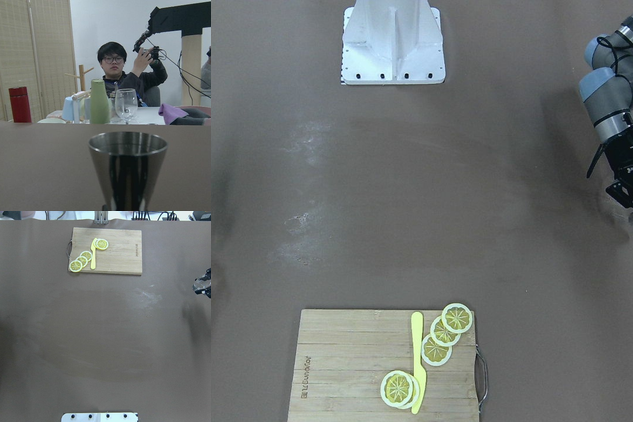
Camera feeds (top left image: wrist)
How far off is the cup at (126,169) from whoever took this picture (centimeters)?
13.5 centimeters
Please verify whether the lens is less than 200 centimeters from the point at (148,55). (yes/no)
yes
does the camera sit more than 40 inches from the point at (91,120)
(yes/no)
no
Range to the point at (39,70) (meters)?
1.886 meters
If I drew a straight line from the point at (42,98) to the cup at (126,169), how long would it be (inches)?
74.7 inches
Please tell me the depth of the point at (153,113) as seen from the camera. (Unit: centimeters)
110.0 centimeters
